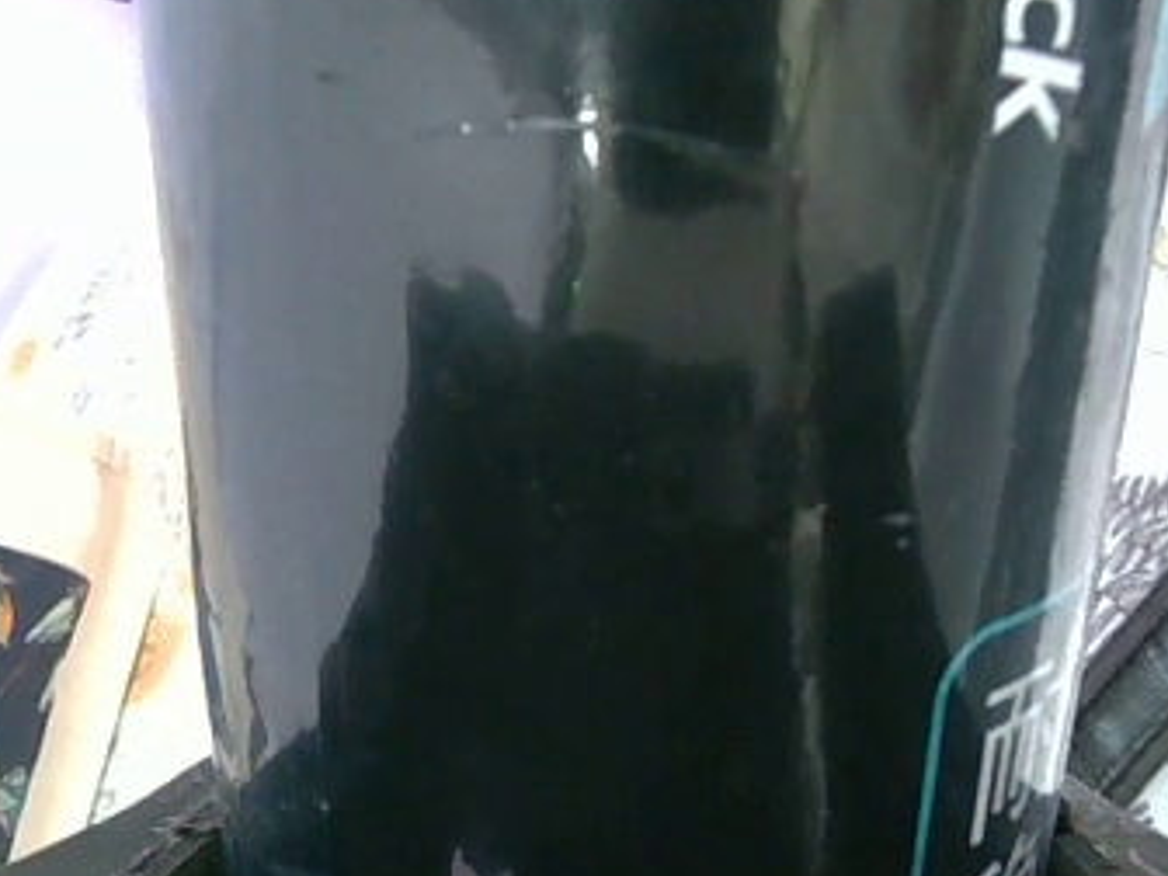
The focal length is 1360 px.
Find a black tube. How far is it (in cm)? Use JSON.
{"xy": [655, 283], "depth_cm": 6.4}
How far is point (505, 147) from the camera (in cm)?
6.2
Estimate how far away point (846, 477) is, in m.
0.069
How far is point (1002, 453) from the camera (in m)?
0.072
